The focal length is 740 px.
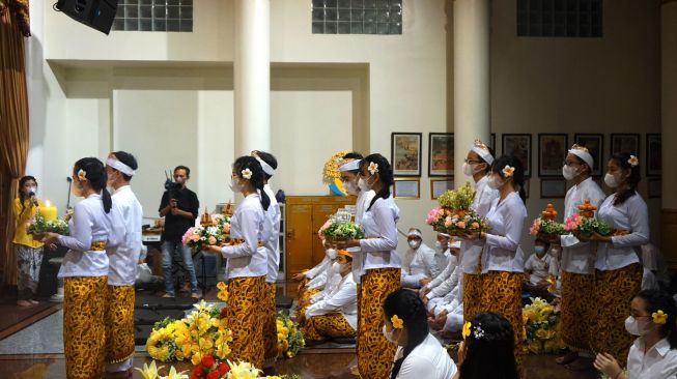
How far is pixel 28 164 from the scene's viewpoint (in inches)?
445

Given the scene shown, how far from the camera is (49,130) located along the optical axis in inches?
479

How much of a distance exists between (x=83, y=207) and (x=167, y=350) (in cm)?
196

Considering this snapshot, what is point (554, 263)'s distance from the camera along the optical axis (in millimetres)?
9469

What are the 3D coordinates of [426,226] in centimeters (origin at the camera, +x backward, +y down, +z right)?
(-1258, 62, 150)

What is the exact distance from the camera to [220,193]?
13094 mm

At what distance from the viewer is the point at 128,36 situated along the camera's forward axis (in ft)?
40.1

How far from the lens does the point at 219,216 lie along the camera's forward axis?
587cm

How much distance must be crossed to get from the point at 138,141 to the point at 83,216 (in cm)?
767

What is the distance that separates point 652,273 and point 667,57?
218 inches

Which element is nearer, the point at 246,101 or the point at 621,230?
the point at 621,230

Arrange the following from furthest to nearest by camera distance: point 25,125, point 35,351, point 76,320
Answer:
point 25,125
point 35,351
point 76,320

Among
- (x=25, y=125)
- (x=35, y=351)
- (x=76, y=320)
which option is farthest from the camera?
(x=25, y=125)

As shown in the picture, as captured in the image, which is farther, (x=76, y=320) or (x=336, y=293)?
(x=336, y=293)

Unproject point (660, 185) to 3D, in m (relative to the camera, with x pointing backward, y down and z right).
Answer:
(-12.77, -0.06, 5.56)

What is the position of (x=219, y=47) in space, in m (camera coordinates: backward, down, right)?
(-12.37, -2.38, -1.99)

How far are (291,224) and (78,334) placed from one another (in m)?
6.70

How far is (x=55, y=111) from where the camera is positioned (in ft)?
40.8

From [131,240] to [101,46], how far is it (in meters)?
6.95

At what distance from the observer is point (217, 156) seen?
13.1 metres

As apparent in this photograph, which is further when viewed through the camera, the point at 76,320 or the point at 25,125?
the point at 25,125

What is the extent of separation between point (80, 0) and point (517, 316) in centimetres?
690

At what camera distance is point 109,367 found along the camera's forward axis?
20.4 feet
